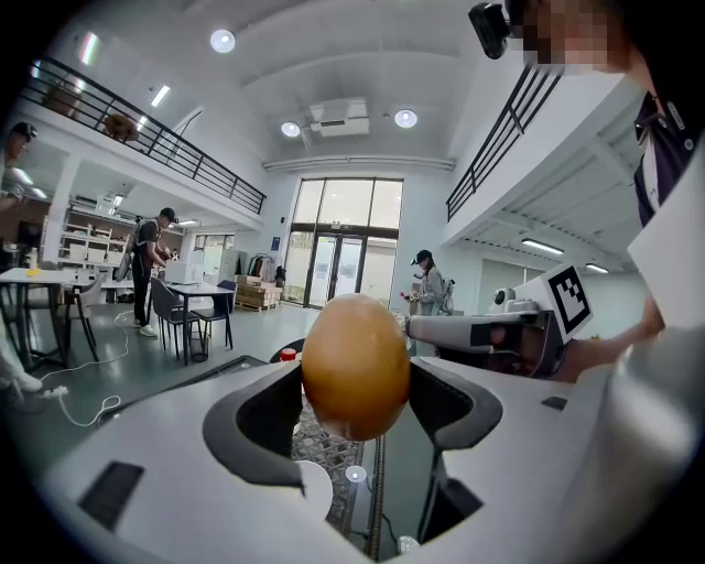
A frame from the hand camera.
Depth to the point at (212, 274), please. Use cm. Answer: approximately 487.5 centimetres
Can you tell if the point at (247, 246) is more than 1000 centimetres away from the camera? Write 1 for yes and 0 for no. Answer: 0
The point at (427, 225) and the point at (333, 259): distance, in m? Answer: approximately 2.755 metres
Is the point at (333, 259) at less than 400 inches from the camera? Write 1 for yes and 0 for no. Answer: 1
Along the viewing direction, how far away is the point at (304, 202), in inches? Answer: approximately 195.8 inches
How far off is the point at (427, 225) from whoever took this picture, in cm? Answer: approximately 405.8 centimetres
